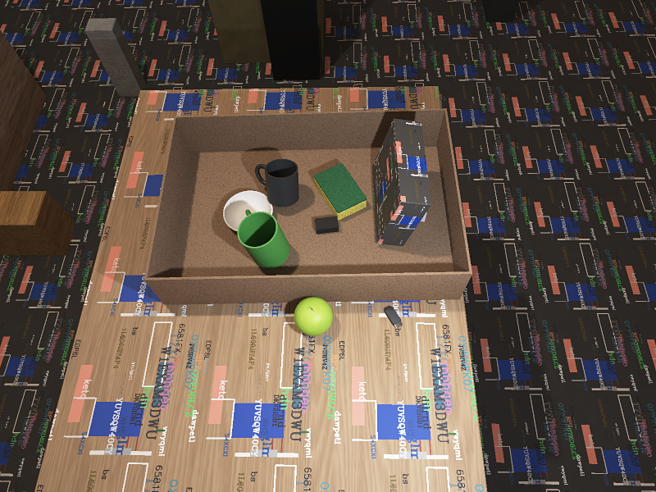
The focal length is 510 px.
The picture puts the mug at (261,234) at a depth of 108.5cm.
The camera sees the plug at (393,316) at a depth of 100.3cm.
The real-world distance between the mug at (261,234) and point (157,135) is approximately 41.3cm.
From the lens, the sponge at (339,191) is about 111.7cm away.
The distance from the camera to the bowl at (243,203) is 114.4cm.
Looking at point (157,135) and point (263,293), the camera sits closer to point (263,293).
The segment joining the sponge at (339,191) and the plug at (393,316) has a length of 30.1cm.
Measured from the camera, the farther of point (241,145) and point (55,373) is point (55,373).
